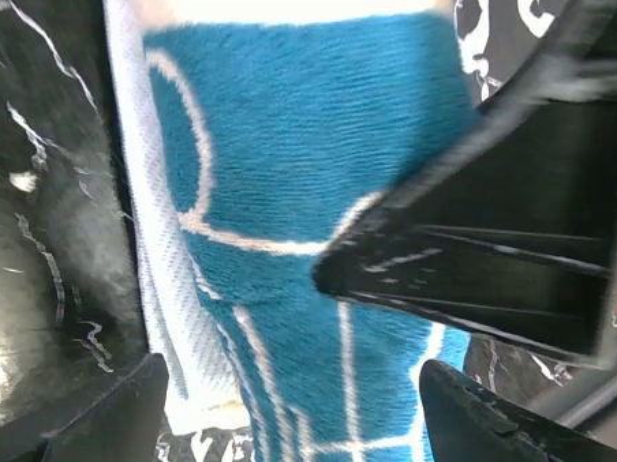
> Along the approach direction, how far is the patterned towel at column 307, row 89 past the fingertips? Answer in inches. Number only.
1.6
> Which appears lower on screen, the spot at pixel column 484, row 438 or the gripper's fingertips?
the spot at pixel column 484, row 438
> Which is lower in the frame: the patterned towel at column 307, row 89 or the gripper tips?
the gripper tips
